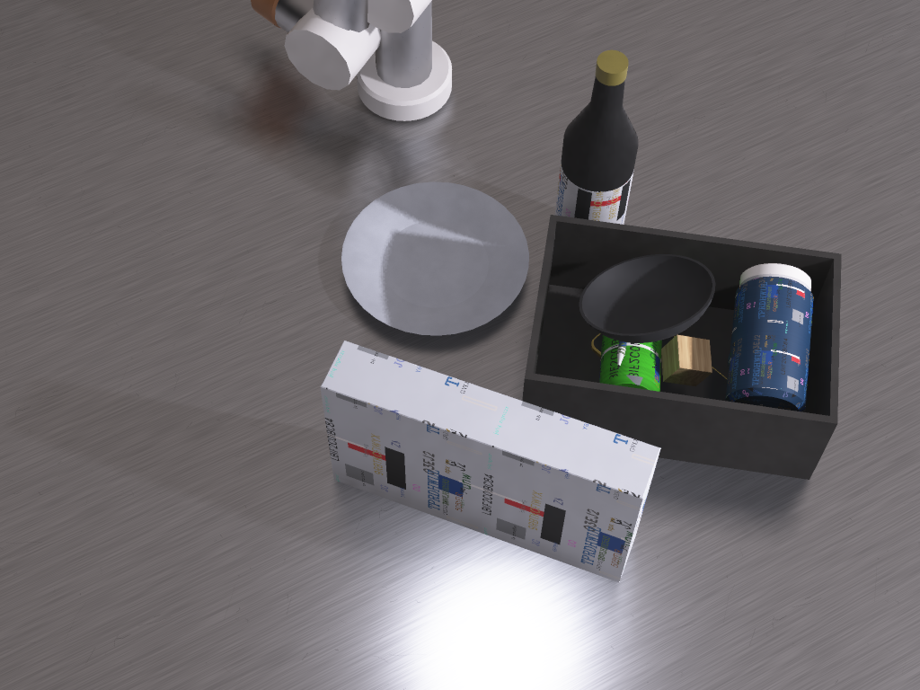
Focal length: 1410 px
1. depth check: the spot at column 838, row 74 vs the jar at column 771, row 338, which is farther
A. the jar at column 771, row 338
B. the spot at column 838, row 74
B
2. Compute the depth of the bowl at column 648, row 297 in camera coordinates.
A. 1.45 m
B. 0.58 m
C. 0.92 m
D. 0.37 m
A
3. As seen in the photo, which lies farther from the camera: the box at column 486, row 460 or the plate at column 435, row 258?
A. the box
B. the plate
B
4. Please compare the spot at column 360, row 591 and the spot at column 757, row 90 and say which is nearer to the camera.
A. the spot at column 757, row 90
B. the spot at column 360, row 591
B
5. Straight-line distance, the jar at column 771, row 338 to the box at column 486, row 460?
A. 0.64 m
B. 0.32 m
B
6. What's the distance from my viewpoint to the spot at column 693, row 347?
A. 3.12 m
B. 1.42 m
B
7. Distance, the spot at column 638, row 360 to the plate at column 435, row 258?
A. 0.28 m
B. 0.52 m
A
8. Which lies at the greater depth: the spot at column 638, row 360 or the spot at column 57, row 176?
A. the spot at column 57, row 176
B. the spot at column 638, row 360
A
